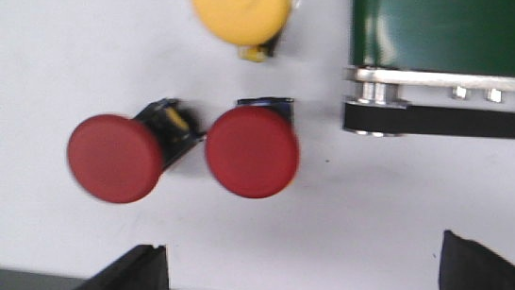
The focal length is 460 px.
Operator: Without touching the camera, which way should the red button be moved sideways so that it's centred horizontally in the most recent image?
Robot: right
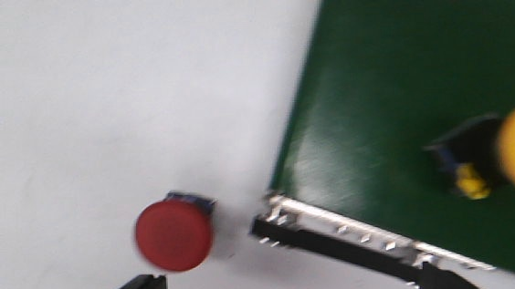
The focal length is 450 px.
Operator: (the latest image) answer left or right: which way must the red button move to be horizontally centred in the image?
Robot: right
